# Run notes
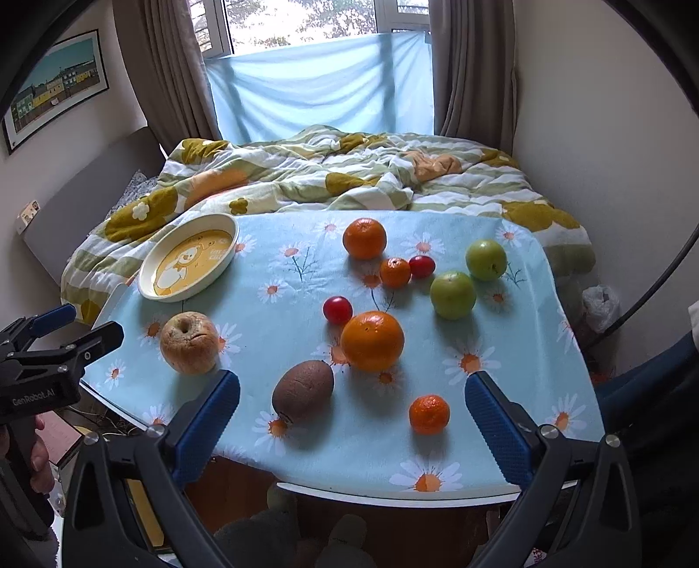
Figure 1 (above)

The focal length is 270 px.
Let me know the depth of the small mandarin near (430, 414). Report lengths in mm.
198mm.
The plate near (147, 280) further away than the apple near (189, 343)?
Yes.
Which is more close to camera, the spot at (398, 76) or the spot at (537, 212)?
The spot at (537, 212).
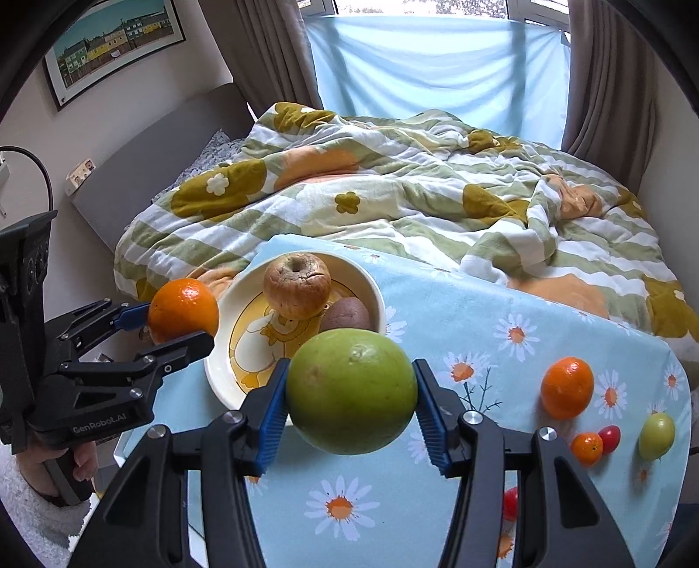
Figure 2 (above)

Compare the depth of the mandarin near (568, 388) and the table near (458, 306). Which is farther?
The table.
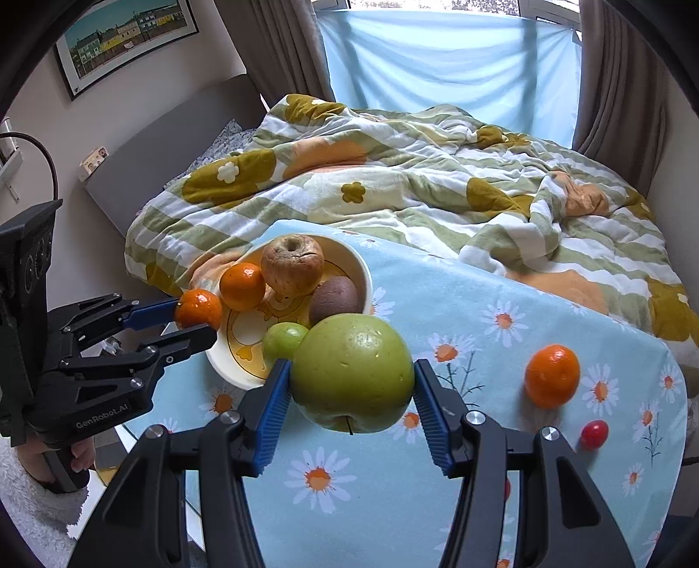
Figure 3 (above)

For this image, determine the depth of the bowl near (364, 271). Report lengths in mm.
274mm.
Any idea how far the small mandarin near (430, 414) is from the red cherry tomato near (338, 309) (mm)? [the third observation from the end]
142mm.
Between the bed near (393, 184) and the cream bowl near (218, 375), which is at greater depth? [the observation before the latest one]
The bed.
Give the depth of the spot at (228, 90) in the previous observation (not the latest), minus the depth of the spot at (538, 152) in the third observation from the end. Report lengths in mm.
184mm.
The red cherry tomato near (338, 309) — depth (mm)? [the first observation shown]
284mm.
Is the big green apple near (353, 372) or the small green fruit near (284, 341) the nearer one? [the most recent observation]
The big green apple.
